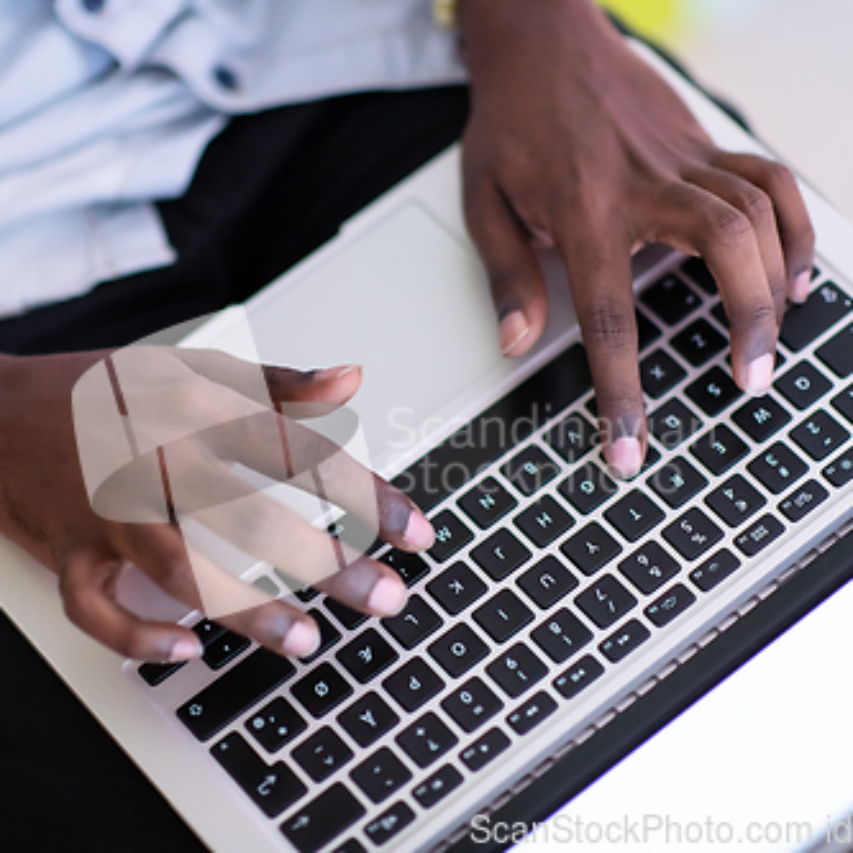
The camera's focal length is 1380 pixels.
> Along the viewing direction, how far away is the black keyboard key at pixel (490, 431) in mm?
461 mm
